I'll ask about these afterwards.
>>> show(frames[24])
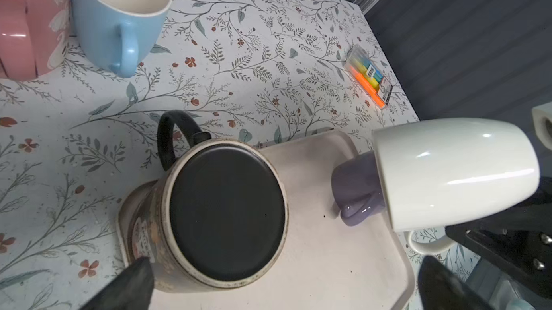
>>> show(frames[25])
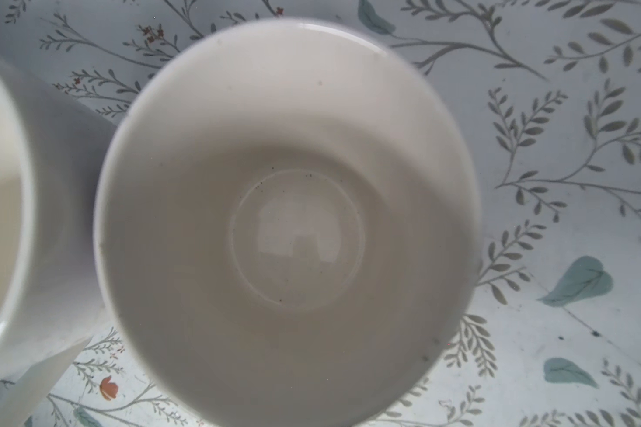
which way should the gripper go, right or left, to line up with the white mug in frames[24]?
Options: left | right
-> right
